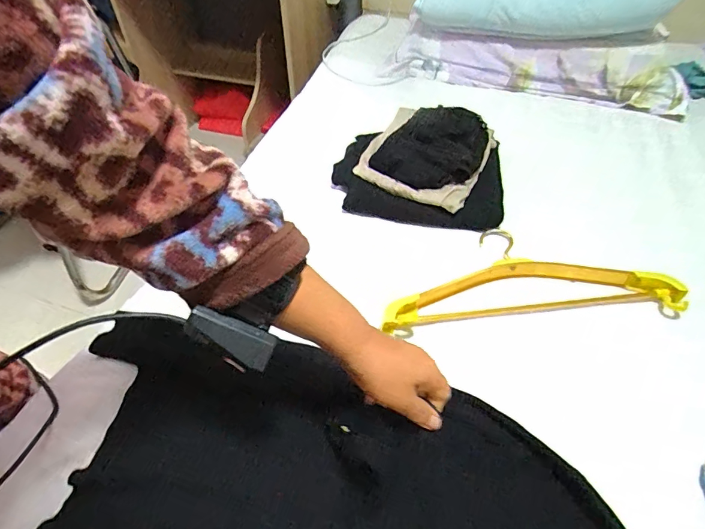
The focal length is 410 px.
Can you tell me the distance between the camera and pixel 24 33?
0.622 ft

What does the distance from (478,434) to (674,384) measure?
391 millimetres

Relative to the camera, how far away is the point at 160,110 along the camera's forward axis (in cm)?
26.2

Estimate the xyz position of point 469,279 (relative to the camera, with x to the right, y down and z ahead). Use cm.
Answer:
(17.1, 2.2, 60.3)

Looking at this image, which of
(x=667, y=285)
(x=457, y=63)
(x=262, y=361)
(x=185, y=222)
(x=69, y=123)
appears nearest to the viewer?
(x=69, y=123)

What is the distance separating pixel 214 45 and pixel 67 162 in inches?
65.45

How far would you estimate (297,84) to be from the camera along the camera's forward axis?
1.47 m

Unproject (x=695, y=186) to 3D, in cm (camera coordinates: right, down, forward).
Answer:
(70.7, -16.1, 85.1)

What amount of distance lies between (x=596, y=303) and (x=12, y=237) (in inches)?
64.61

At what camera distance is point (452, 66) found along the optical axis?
1.08m

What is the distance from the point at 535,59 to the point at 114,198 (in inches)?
43.44

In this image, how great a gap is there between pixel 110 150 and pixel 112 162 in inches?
0.47

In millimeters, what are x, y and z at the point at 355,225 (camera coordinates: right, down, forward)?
(6, -71, 745)

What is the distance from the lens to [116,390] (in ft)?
1.59

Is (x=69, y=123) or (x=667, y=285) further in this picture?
(x=667, y=285)

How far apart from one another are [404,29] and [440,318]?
38.86 inches

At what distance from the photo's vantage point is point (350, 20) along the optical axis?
157.3 centimetres

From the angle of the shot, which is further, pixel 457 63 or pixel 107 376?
pixel 457 63

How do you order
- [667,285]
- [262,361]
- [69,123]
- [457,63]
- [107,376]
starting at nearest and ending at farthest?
[69,123] < [262,361] < [107,376] < [667,285] < [457,63]

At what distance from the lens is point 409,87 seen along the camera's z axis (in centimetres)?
114.1

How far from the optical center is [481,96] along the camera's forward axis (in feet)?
3.44

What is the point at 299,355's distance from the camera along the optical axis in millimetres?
510

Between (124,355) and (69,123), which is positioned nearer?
(69,123)
